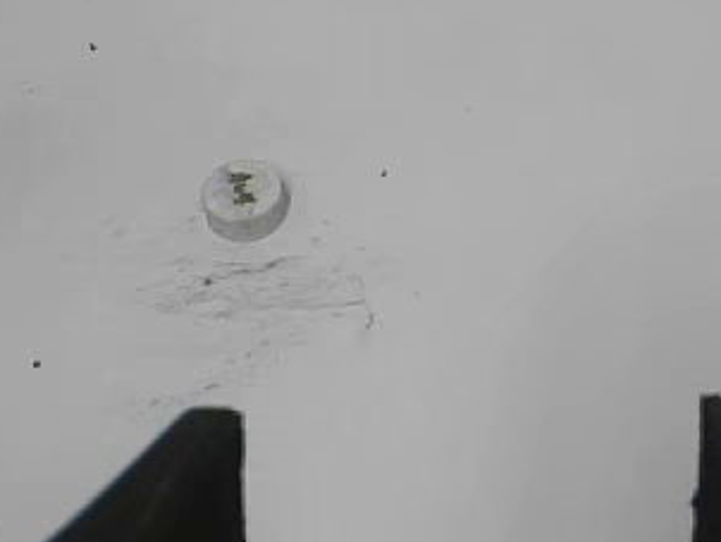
1. Along the viewing direction, how far away is the spot at pixel column 435, row 58? Measure in centimetres.
48.0
2. Does the camera see the spot at pixel column 268, row 163 from a shorter distance than the spot at pixel column 125, row 440? Return a boolean.
False
3. Between the spot at pixel column 15, row 225 and the spot at pixel column 669, row 366, what's closest to the camera?
spot at pixel column 669, row 366
4. Out of the spot at pixel column 70, row 462 and the spot at pixel column 220, row 1, which one is the farther away?
spot at pixel column 220, row 1
5. If you stretched a string from the spot at pixel column 125, row 440 straight to the spot at pixel column 435, row 58, how long would it be? Measure in centimetres.
19.8
6. Length of the straight line joining the spot at pixel column 220, row 1 and the spot at pixel column 15, row 225? Measure in centimetres.
13.3
